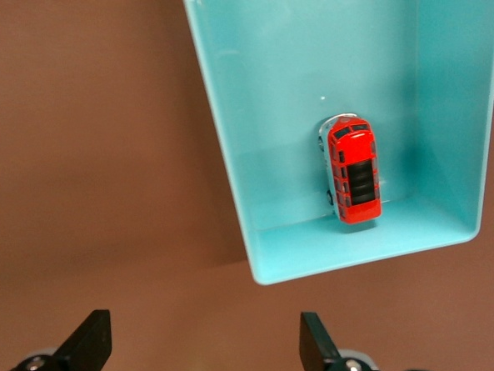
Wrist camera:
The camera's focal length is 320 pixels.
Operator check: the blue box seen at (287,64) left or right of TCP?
Right.
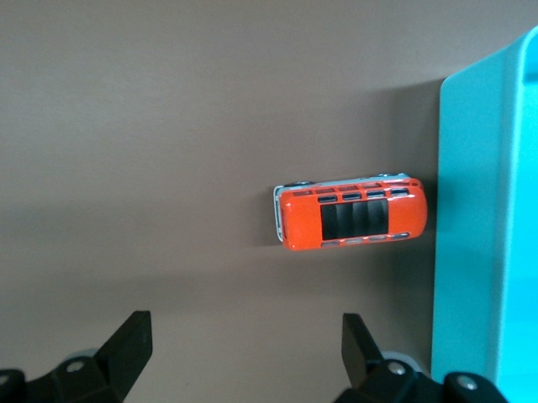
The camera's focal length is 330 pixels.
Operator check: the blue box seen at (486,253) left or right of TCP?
Right.
